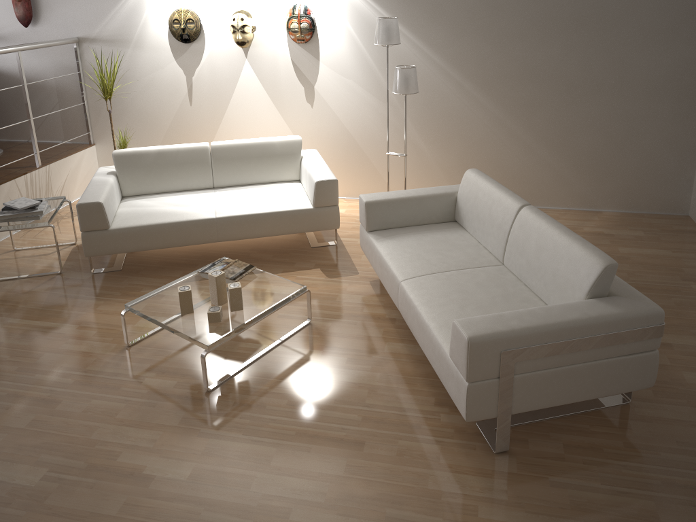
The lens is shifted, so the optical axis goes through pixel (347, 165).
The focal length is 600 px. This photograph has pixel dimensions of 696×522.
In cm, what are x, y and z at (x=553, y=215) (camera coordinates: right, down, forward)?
(174, 42, 504)

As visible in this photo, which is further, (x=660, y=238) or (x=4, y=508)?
(x=660, y=238)

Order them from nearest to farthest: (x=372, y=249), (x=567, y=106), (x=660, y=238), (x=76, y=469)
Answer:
(x=76, y=469)
(x=372, y=249)
(x=660, y=238)
(x=567, y=106)

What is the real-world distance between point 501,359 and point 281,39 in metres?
3.66

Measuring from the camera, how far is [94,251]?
4021mm

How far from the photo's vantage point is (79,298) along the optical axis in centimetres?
387

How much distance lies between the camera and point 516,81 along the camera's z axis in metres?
4.93

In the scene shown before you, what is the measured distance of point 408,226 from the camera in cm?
390

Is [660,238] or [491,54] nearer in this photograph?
[660,238]

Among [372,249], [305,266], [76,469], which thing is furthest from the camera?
[305,266]

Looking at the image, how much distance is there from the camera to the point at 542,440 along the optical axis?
2.57 m

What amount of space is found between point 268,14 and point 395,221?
2.38 meters

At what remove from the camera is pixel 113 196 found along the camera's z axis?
4280 mm

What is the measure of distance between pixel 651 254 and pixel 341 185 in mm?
2609

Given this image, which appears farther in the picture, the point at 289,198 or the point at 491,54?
the point at 491,54

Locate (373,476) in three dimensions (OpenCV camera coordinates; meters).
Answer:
(0.10, 1.26, 2.41)

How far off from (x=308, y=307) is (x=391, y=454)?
3.73 feet

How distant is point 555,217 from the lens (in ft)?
16.3

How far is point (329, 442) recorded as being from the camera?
2591mm

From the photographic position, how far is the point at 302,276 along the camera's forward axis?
4078 mm

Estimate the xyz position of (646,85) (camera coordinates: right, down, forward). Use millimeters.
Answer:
(2378, -635, 4739)

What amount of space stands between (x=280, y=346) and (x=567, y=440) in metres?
1.52

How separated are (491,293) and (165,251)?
2.61 meters
